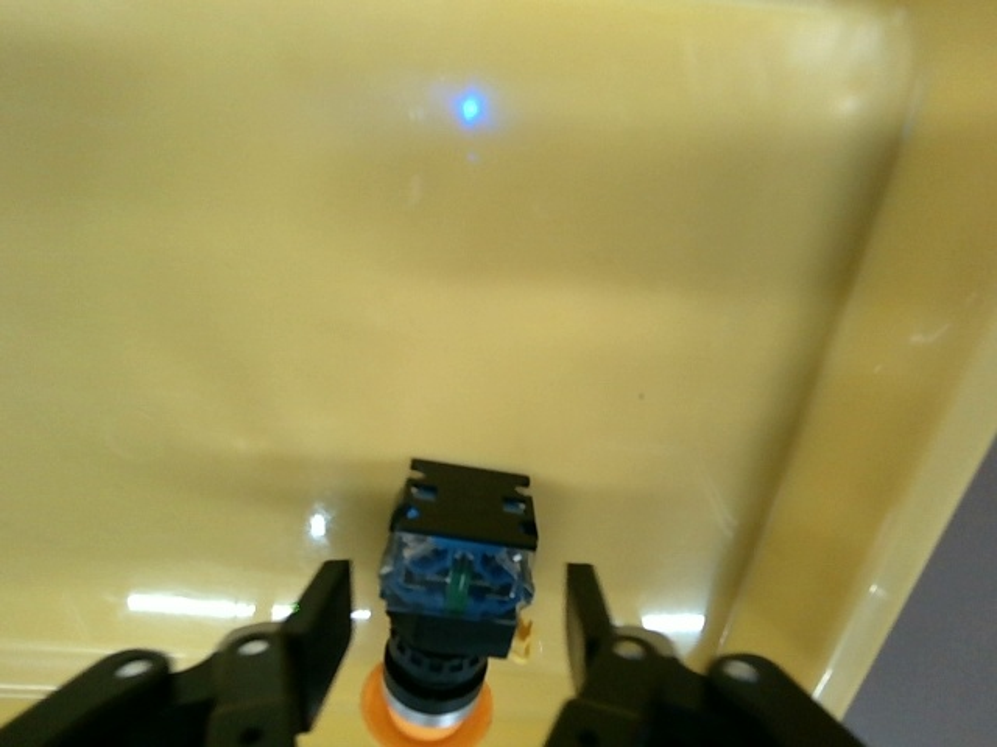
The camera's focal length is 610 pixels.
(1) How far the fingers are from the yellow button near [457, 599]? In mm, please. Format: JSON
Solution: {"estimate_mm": 18}
